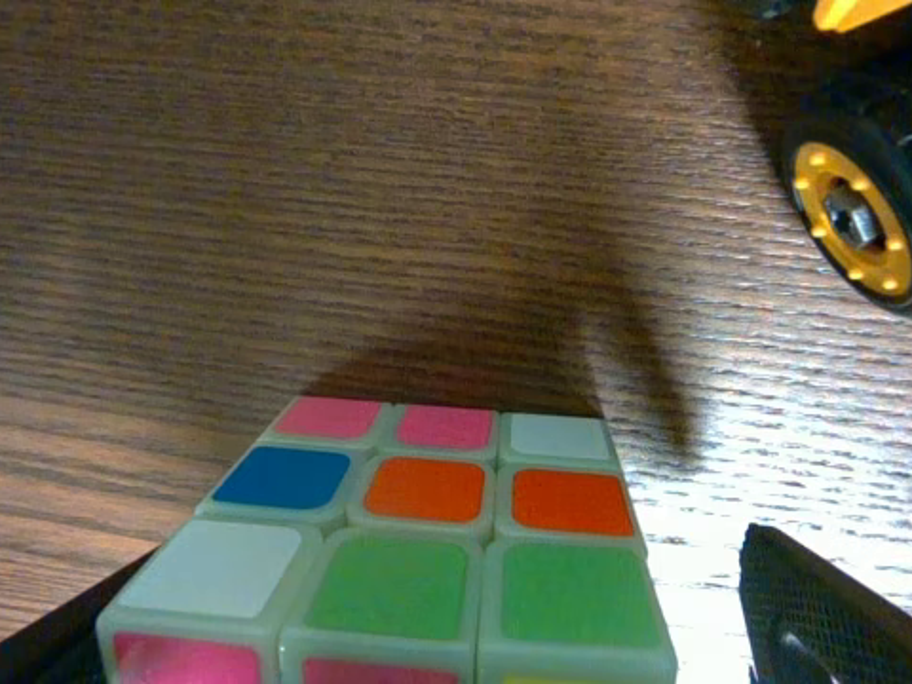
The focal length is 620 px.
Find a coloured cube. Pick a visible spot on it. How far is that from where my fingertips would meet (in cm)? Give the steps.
Where the fingertips would meet: pixel (458, 566), depth ≈ 9.5 cm
Coloured cube: pixel (192, 618), depth ≈ 6.0 cm
Ahead = object depth − fingertip depth = 6.0 − 9.5 = -3.5 cm
Right of the fingertips ≈ -2.6 cm
Down from the fingertips ≈ -0.8 cm
Straight-line distance = √(ahead² + right² + down²) = √((-3.5)² + (-2.6)² + (-0.8)²) = 4.4 cm
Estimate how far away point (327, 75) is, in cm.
9.6
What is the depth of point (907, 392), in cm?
10.3
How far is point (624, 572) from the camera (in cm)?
6.8
